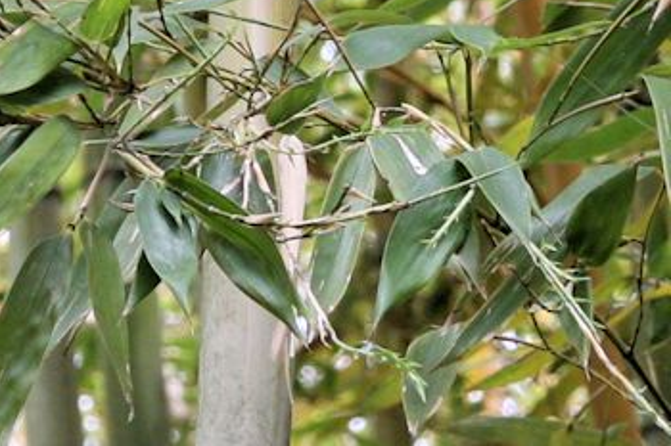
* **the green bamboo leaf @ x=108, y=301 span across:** 0.02 m
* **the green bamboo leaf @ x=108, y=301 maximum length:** 0.12 m
